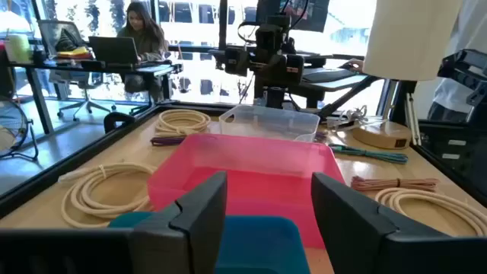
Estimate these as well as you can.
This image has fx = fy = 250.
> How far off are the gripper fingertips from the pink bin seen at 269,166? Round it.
approximately 35 centimeters
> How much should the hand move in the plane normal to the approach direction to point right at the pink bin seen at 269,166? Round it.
right: 3 centimeters, down: 15 centimeters
